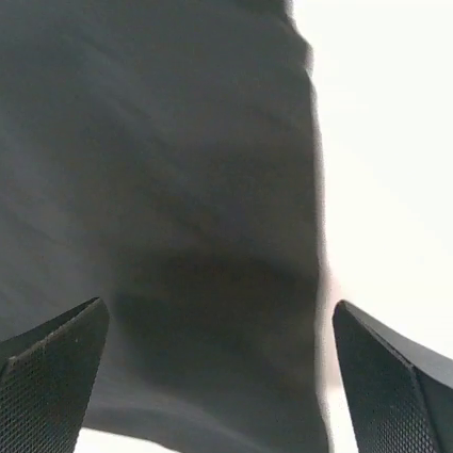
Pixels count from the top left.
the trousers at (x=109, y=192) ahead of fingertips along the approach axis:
2.7 in
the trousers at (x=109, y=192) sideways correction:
Left 2.1 in
